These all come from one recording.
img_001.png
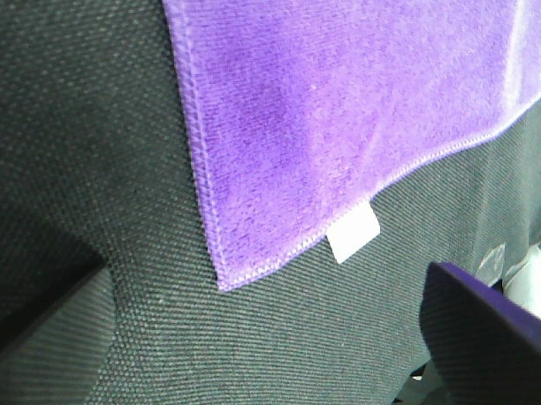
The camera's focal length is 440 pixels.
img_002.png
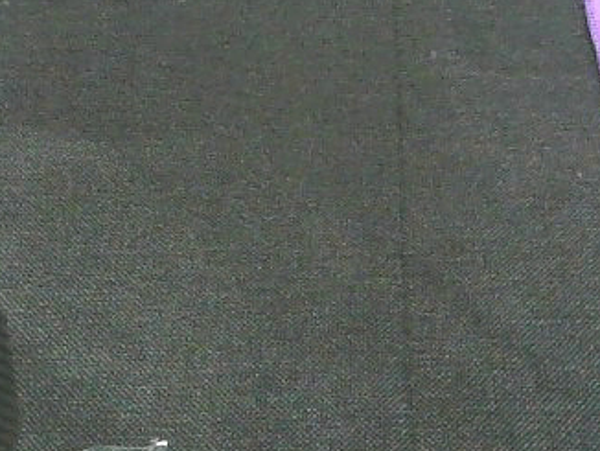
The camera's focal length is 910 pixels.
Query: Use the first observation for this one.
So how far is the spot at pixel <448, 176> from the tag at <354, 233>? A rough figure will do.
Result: roughly 77mm
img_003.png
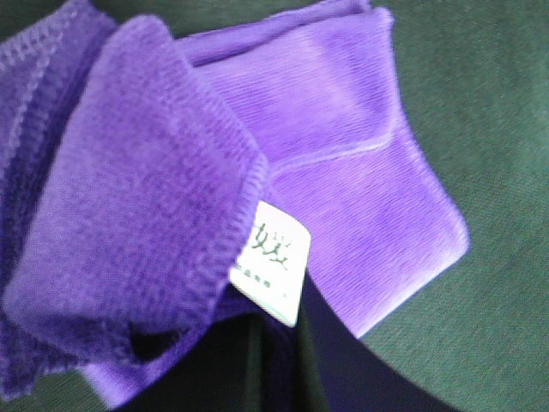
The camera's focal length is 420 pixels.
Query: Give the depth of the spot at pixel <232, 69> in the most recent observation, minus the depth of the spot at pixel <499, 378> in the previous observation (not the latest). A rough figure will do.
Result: -205mm
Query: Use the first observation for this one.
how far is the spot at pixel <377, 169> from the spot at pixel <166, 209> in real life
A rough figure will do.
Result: roughly 100mm
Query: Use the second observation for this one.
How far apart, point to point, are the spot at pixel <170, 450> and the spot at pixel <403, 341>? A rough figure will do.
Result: roughly 100mm
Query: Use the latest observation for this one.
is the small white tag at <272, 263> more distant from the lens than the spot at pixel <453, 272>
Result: no
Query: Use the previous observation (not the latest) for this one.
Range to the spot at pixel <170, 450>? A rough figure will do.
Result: roughly 364mm
